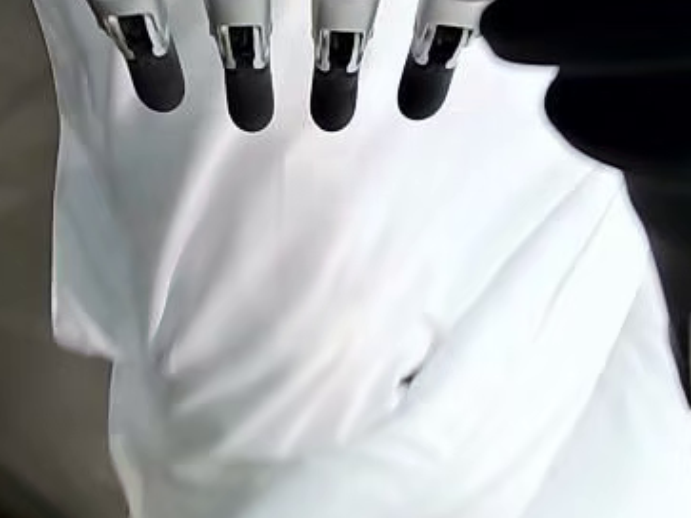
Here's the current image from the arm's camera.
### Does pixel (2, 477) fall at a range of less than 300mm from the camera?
no

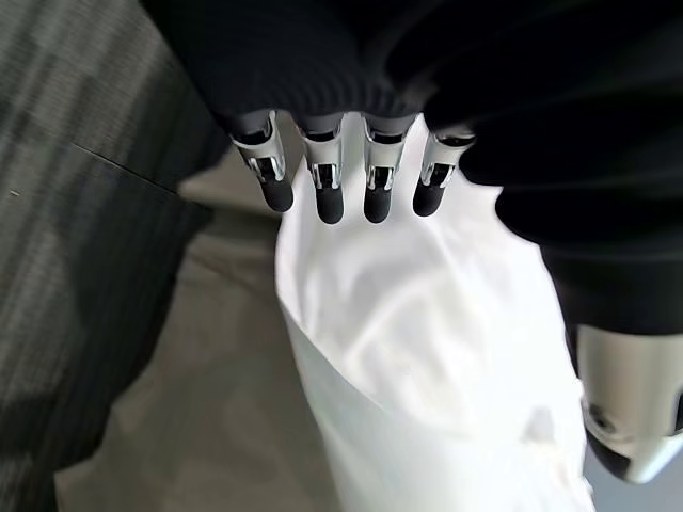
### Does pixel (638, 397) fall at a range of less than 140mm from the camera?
yes

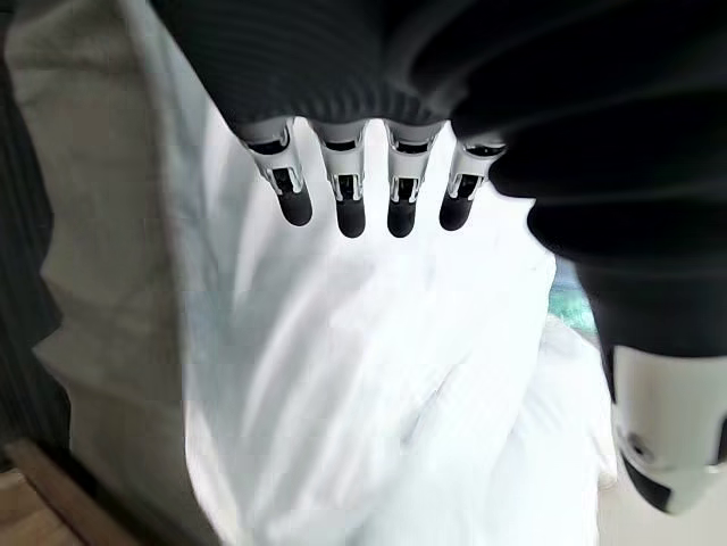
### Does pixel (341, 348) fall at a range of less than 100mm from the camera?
no

